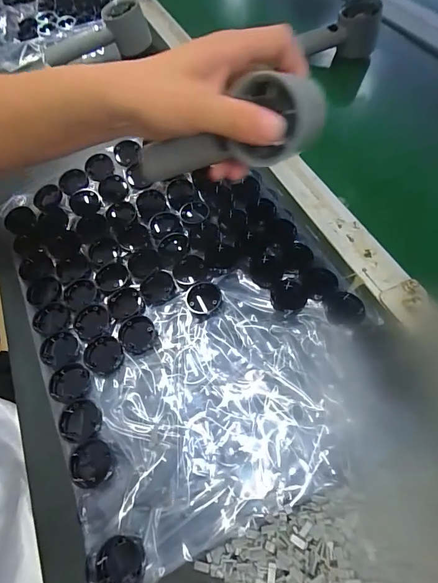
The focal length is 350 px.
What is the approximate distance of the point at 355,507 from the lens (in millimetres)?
228

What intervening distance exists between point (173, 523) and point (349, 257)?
0.251 m

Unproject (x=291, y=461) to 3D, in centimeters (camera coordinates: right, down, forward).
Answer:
(4.9, 11.5, 24.6)

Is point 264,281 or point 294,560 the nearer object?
point 294,560

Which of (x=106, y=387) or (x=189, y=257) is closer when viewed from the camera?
(x=106, y=387)

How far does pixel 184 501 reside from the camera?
0.775ft

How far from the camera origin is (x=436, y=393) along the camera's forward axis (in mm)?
251

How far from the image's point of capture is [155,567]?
221mm

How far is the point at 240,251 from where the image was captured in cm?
32.4

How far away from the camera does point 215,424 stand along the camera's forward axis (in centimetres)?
26.2

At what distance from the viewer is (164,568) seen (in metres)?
0.220

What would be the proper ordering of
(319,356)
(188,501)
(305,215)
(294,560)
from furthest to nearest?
(305,215), (319,356), (188,501), (294,560)

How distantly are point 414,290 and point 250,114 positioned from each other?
0.206 m

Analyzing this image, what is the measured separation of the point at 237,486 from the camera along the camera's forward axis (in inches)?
9.53

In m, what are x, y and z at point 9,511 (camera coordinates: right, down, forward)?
(-0.197, 0.206, 0.340)

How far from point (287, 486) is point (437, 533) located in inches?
3.49

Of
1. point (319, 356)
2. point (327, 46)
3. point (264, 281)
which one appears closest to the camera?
point (319, 356)

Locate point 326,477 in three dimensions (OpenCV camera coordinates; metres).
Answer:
(0.071, 0.121, 0.238)

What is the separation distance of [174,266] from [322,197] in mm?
170

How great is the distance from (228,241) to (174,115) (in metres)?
0.126

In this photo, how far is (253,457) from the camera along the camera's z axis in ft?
0.823

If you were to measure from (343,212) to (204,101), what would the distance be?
19.1 cm
